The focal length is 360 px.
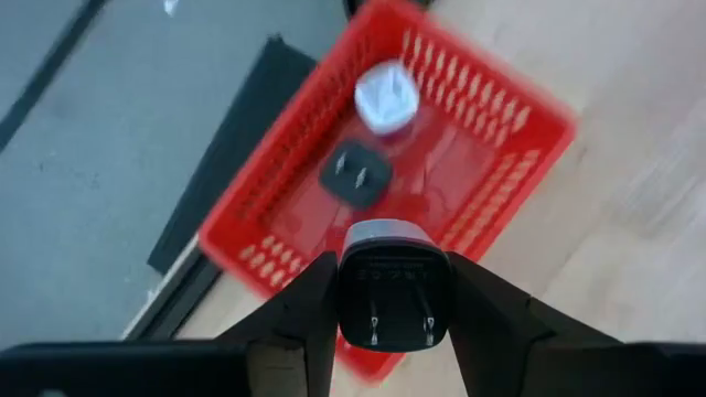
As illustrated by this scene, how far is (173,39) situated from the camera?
1129mm

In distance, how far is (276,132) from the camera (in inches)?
6.56

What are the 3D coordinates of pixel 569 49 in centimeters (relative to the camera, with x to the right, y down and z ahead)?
(12.5, -8.9, 20.6)

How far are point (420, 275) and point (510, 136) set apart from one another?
0.133 meters

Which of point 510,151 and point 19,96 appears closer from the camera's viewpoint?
point 510,151

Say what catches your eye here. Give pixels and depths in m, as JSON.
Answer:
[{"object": "white charger block", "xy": [385, 97], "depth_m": 0.181}]

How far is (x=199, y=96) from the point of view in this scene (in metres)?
1.116

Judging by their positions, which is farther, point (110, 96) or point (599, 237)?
point (110, 96)

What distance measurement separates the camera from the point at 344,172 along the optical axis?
0.597 feet

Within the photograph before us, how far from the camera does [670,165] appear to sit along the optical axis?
199 millimetres

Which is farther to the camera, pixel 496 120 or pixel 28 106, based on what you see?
pixel 28 106

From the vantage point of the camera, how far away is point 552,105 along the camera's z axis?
0.510ft

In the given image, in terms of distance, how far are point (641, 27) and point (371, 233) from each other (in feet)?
0.714

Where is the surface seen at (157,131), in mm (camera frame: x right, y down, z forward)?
(-635, -224, 1134)

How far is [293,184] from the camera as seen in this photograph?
0.704 ft

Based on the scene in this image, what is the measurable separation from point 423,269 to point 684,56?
0.224 metres

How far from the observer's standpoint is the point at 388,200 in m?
0.216

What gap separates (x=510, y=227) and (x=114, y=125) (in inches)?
51.71
